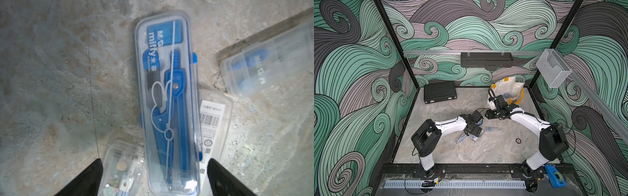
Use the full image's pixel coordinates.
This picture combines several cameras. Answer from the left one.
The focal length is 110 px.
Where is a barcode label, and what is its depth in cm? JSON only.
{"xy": [212, 122], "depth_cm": 11.0}
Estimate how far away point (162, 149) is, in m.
0.103
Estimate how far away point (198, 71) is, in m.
0.121
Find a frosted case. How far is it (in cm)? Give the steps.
Position in the image: (265, 68)
Edges: (264, 41), (282, 80)
Size in the image = sqrt((282 - 264)**2 + (80 - 41)**2) = 43 px
Real size ~ 4.3 cm
Depth = focal length * real size / size in the image = 110 * 4.3 / 43 = 11.0 cm
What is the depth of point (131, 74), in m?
0.119
